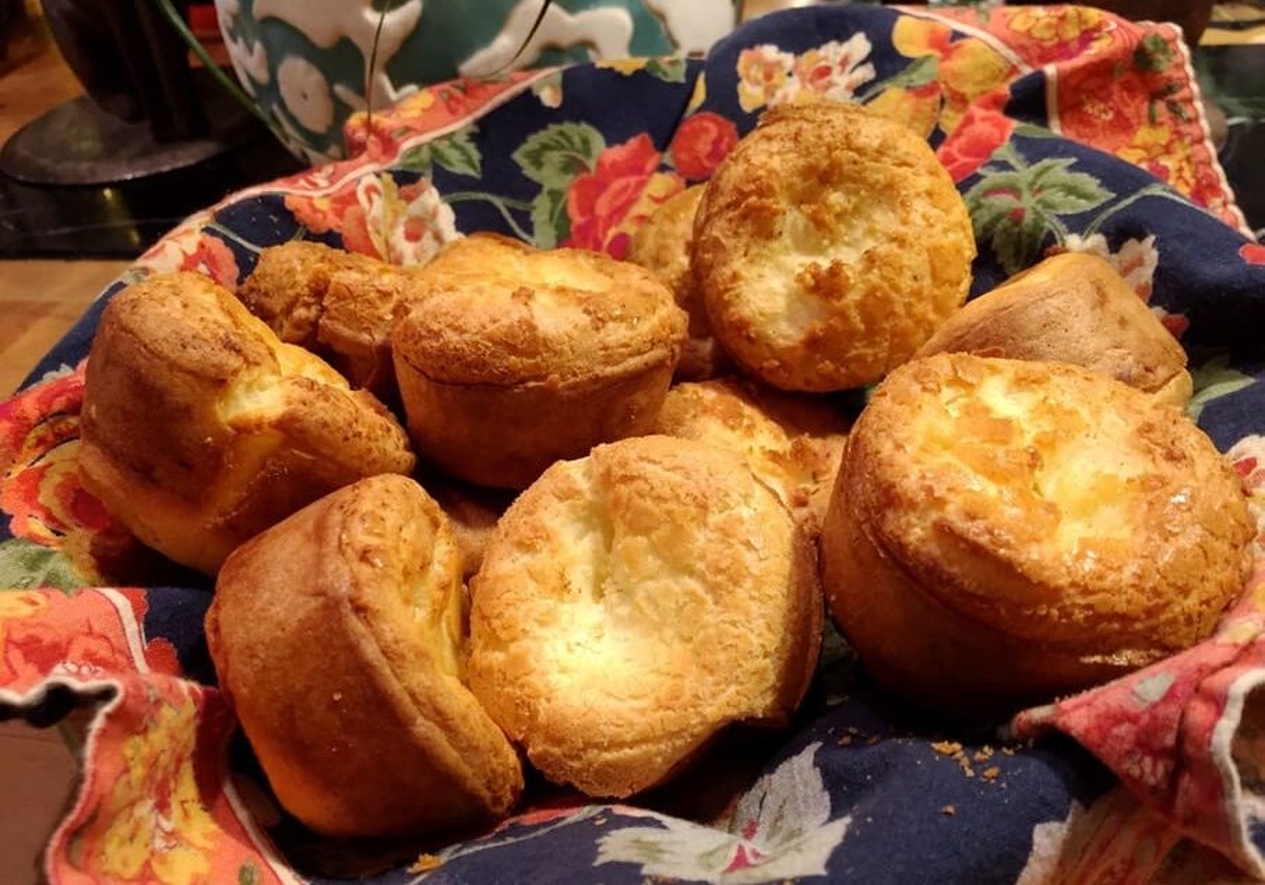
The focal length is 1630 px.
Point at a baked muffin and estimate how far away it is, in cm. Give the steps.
Location: (1026, 533)
Opposite edges: (821, 538), (1248, 525)
Span in the image = sqrt((1248 - 821)^2 + (538 - 525)^2) = 427 px
Real span: about 7.8 cm
Depth = focal length * real span / span in the image = 1630 * 7.8 / 427 = 29.8 cm
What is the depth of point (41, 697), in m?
0.280
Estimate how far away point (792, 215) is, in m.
0.376
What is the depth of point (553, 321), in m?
0.337
